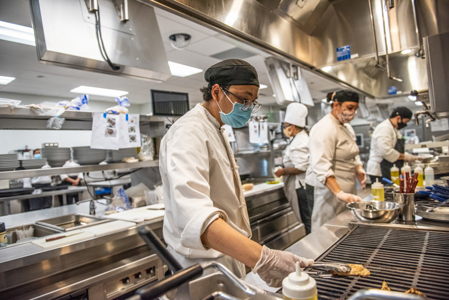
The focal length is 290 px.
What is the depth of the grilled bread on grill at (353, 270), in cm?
94.0
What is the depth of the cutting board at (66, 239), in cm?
180.6
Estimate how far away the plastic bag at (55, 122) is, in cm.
216.2
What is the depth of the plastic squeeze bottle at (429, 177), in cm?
265.6
